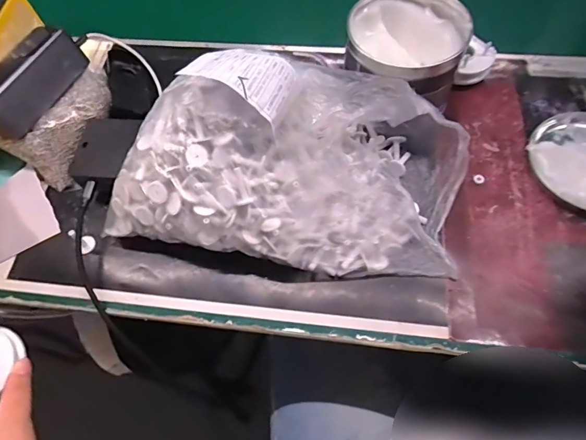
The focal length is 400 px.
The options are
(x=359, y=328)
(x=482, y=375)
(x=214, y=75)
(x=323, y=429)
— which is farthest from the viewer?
(x=323, y=429)

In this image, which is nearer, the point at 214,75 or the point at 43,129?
the point at 214,75

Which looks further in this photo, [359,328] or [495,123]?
[495,123]

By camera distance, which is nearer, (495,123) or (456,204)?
(456,204)

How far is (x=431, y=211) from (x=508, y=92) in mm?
206

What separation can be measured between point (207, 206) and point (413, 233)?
0.666 ft

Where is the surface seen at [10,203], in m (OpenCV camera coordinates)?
(-0.322, -0.019, 0.454)

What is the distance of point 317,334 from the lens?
38.0cm

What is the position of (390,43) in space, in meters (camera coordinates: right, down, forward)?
(0.112, -0.203, 0.457)

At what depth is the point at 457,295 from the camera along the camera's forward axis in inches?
14.85

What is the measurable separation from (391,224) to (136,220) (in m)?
0.25

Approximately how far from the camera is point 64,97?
1.498 feet

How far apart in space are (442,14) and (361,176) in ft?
0.71

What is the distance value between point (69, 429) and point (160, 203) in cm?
88.8

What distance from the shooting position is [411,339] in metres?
0.37

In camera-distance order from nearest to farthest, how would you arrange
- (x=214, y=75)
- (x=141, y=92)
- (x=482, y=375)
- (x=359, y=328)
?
(x=214, y=75)
(x=359, y=328)
(x=482, y=375)
(x=141, y=92)

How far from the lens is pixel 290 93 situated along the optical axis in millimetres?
362

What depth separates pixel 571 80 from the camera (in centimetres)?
49.7

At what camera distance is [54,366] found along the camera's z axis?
967mm

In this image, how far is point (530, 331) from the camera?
0.36m

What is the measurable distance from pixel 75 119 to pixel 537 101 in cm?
54.5

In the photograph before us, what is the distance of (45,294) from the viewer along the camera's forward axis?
1.355ft

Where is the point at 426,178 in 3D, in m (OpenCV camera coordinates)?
(0.148, -0.047, 0.442)
